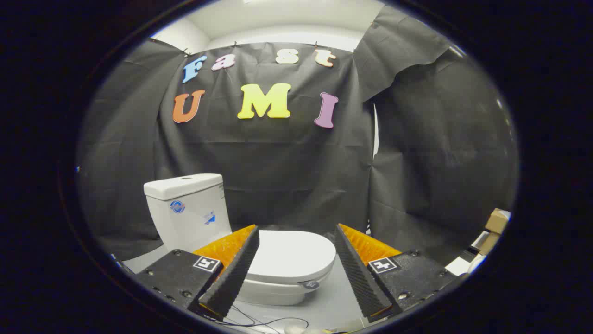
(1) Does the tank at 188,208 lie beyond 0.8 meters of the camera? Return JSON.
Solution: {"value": false}
